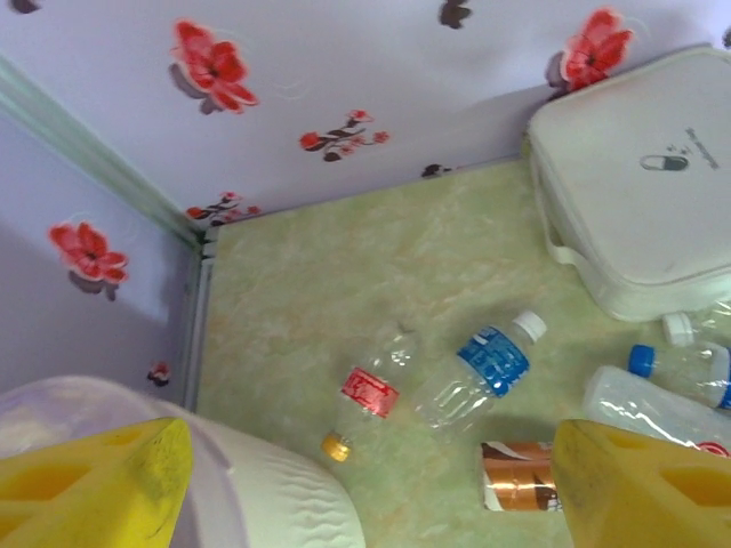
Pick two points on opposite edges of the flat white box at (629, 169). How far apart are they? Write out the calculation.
Actual size: about 27.6 cm
Edge pixels: (629, 72), (629, 320)
Size in the image = 320 - 72 = 248 px
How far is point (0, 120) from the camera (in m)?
0.477
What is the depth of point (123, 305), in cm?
60.0
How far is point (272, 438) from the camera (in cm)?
53.6
